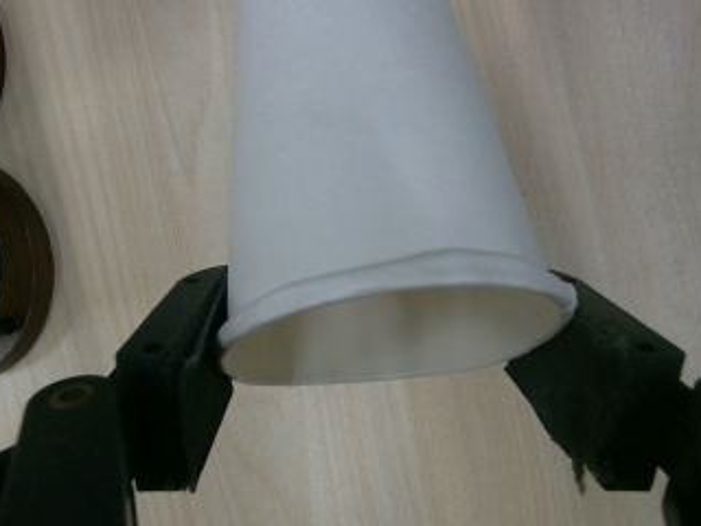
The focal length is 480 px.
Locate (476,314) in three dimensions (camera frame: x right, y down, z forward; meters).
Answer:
(0.023, 0.009, 0.087)

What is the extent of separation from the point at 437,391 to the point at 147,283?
129 mm

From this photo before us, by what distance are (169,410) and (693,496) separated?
0.070 m

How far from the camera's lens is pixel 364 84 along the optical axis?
6.6 cm

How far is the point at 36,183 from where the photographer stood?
212mm

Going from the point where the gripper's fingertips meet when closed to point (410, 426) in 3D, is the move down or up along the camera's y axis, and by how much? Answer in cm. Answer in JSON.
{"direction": "down", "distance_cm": 5.7}

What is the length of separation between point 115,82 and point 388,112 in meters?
0.186

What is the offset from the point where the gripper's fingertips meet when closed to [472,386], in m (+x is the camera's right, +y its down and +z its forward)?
(0.039, 0.040, 0.067)

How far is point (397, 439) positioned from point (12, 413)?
182 mm

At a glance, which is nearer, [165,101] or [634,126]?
[634,126]

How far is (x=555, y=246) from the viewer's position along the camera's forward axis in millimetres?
174

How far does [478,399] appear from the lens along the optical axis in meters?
0.180

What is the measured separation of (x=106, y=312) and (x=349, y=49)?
185 mm

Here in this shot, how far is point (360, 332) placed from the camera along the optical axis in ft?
0.323

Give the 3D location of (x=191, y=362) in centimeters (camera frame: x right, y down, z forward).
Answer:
(-2.3, 1.4, 6.8)

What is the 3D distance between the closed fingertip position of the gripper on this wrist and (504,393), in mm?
93

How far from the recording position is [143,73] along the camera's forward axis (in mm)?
201

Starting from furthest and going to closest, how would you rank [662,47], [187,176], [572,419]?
[187,176]
[662,47]
[572,419]

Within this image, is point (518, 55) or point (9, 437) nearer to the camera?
point (518, 55)

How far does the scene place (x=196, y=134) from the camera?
197 millimetres

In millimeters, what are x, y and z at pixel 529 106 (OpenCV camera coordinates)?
(65, -57, 175)

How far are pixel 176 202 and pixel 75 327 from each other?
76mm

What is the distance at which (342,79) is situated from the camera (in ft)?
0.218

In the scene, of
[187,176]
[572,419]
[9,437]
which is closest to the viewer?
[572,419]

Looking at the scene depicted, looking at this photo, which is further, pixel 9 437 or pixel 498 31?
pixel 9 437

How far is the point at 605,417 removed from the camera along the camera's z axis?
69 mm

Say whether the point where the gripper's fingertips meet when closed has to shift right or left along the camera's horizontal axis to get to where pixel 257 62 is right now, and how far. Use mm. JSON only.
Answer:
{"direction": "left", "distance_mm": 21}
